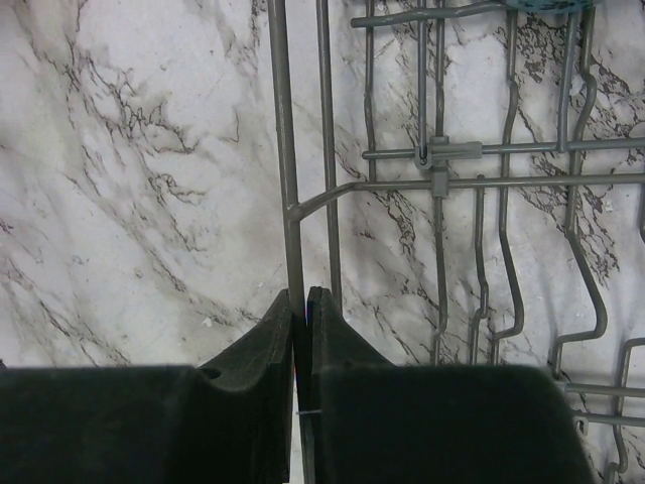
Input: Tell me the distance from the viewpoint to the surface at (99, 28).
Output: Around 20.9 centimeters.
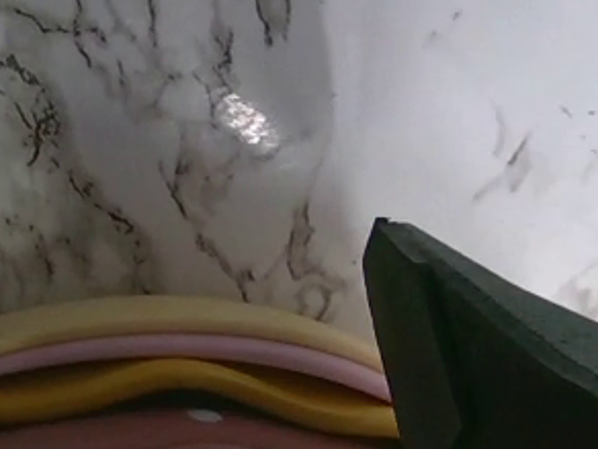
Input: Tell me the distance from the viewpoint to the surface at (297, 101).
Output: Around 16.4 centimeters.
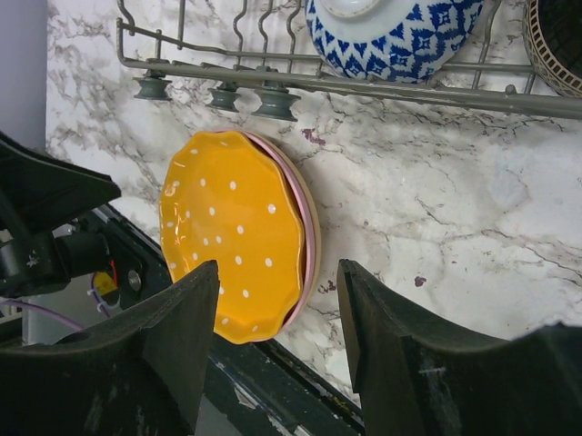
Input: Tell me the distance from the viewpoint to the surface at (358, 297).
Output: Around 11.0 centimeters.
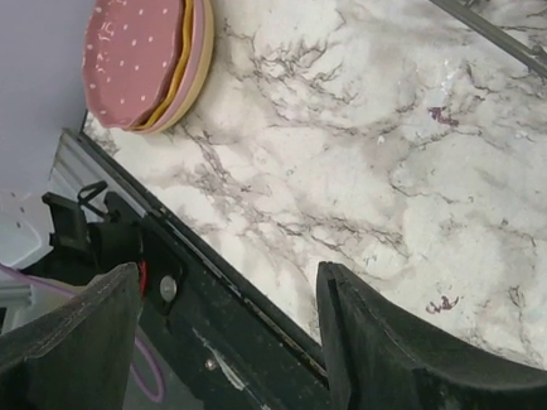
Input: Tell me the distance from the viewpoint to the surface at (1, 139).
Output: Around 72.7 centimeters.
